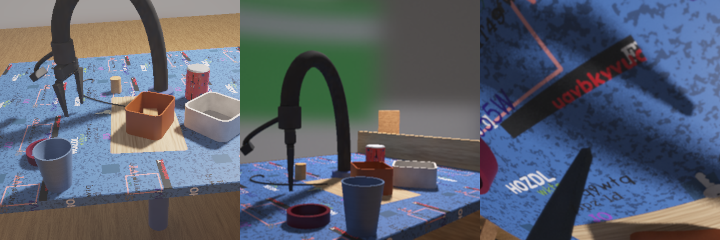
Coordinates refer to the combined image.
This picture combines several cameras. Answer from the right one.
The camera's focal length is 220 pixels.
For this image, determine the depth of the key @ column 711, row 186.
About 18.3 cm
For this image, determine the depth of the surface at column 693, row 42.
About 11.2 cm
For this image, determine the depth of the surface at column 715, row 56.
About 11.4 cm
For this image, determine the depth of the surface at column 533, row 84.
About 14.9 cm
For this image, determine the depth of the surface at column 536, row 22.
About 12.2 cm
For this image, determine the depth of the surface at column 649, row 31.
About 11.4 cm
